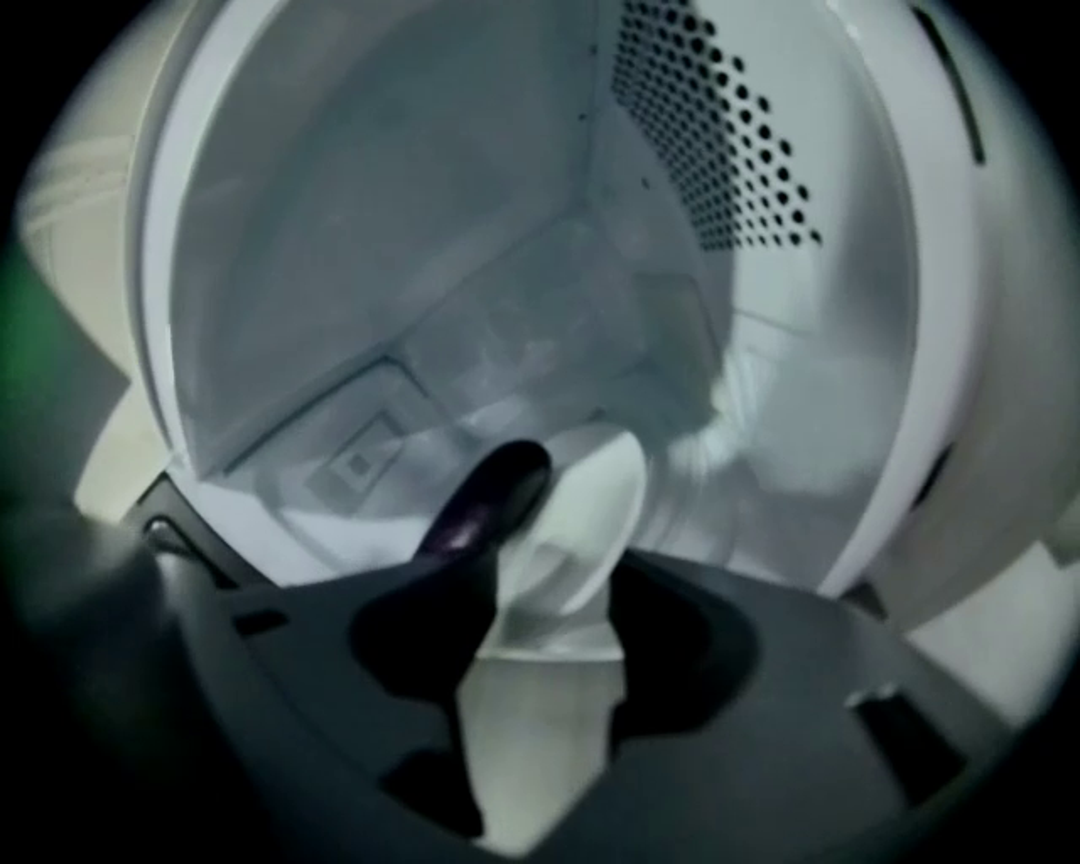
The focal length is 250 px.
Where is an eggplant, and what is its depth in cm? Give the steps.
Location: (491, 491)
Edge pixels: (459, 486), (512, 530)
Apparent size = sqrt((512 - 459)^2 + (530 - 486)^2) = 69 px
Physical size: about 3.6 cm
Distance = focal length * physical size / apparent size = 250 * 3.6 / 69 = 13.0 cm
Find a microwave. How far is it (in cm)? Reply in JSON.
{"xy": [422, 221], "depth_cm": 13.5}
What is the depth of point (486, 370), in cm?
30.1
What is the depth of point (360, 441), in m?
0.235
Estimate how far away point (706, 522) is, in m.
0.102
